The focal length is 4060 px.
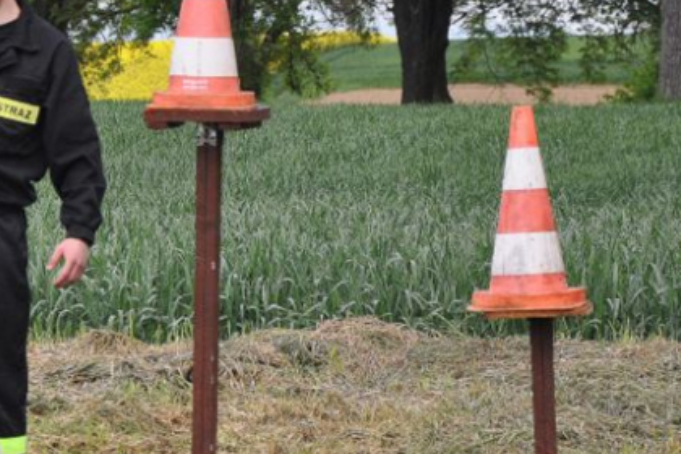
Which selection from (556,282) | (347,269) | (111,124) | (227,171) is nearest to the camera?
(556,282)

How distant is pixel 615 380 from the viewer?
1807cm

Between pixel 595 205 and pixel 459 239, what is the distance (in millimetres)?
13056

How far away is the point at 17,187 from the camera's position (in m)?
12.3

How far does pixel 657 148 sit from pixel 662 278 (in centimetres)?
2654

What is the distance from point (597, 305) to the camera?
75.1 feet

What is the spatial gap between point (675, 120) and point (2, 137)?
4175cm

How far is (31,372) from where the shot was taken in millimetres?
18502

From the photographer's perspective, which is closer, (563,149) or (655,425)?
(655,425)

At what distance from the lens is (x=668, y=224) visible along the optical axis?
1123 inches

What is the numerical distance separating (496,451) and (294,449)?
806 mm

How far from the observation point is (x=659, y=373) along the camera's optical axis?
18.4m

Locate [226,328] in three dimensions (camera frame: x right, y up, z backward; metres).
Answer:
(-0.63, -0.56, -22.54)

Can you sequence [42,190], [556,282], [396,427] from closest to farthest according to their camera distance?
[556,282] → [396,427] → [42,190]

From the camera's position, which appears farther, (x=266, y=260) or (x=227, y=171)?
(x=227, y=171)

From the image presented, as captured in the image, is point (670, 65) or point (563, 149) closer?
point (563, 149)

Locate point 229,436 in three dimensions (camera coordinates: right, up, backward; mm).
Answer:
(-455, -861, -16629)

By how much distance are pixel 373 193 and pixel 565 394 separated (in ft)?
67.2

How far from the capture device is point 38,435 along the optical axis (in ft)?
53.9

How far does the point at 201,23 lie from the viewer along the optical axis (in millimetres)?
11566

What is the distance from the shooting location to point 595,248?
25.0m

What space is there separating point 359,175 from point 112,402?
2667cm

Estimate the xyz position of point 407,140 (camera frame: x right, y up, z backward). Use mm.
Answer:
(845, 1090, -51065)
